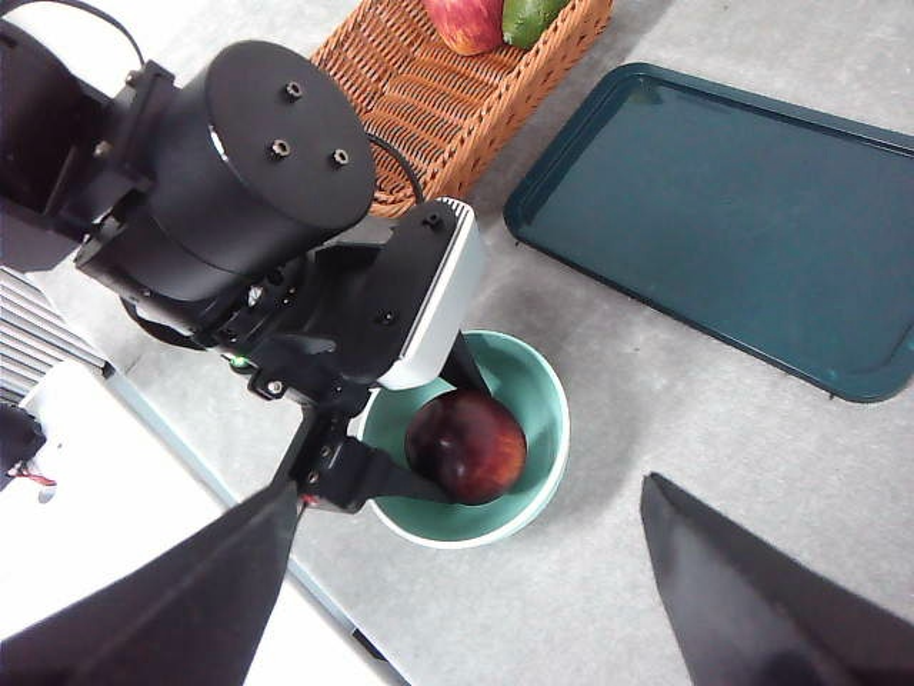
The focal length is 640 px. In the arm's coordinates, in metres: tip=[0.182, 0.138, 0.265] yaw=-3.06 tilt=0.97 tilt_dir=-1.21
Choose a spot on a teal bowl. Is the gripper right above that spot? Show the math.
Teal bowl: at (521, 379)
Where the gripper would land: (650, 640)
Error right in the image ≈ -0.040 m
Error up in the image ≈ 0.119 m
Image right, in the arm's axes = (cos(yaw), sin(yaw)) = (cos(-3.06), sin(-3.06)) = (-0.997, -0.082)
Image up, in the arm's axes = (-sin(yaw), cos(yaw)) = (0.082, -0.997)
Move = error right × image right + error up × image up = -0.040 × (-0.997, -0.082) + 0.119 × (0.082, -0.997) = (0.050, -0.115) m
Goal = tip + move = (0.182, 0.138) + (0.050, -0.115) = (0.232, 0.023) m
Length of the move = √(0.050² + (-0.115)²) = 0.125 m
Lined up (within 0.02 m)? 0.125 ≥ 0.02, so no
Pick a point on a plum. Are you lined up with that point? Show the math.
Plum: at (464, 439)
Where the gripper would land: (650, 640)
Error right in the image ≈ -0.060 m
Error up in the image ≈ 0.076 m
Image right, in the arm's axes = (cos(yaw), sin(yaw)) = (cos(-3.06), sin(-3.06)) = (-0.997, -0.082)
Image up, in the arm's axes = (-sin(yaw), cos(yaw)) = (0.082, -0.997)
Move = error right × image right + error up × image up = -0.060 × (-0.997, -0.082) + 0.076 × (0.082, -0.997) = (0.066, -0.071) m
Goal = tip + move = (0.182, 0.138) + (0.066, -0.071) = (0.248, 0.067) m
Length of the move = √(0.066² + (-0.071)²) = 0.097 m
Lined up (within 0.02 m)? 0.097 ≥ 0.02, so no
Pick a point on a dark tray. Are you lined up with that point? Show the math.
Dark tray: at (753, 215)
Where the gripper would land: (650, 640)
Error right in the image ≈ 0.095 m
Error up in the image ≈ 0.230 m
Image right, in the arm's axes = (cos(yaw), sin(yaw)) = (cos(-3.06), sin(-3.06)) = (-0.997, -0.082)
Image up, in the arm's axes = (-sin(yaw), cos(yaw)) = (0.082, -0.997)
Move = error right × image right + error up × image up = 0.095 × (-0.997, -0.082) + 0.230 × (0.082, -0.997) = (-0.076, -0.237) m
Goal = tip + move = (0.182, 0.138) + (-0.076, -0.237) = (0.106, -0.099) m
Length of the move = √((-0.076)² + (-0.237)²) = 0.249 m
Lined up (within 0.02 m)? 0.249 ≥ 0.02, so no
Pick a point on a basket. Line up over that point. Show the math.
Basket: at (449, 107)
Where the gripper would land: (650, 640)
Error right in the image ≈ -0.099 m
Error up in the image ≈ 0.386 m
Image right, in the arm's axes = (cos(yaw), sin(yaw)) = (cos(-3.06), sin(-3.06)) = (-0.997, -0.082)
Image up, in the arm's axes = (-sin(yaw), cos(yaw)) = (0.082, -0.997)
Move = error right × image right + error up × image up = -0.099 × (-0.997, -0.082) + 0.386 × (0.082, -0.997) = (0.130, -0.377) m
Goal = tip + move = (0.182, 0.138) + (0.130, -0.377) = (0.312, -0.239) m
Length of the move = √(0.130² + (-0.377)²) = 0.399 m
Lined up already (within 0.02 m)? 0.399 ≥ 0.02, so no
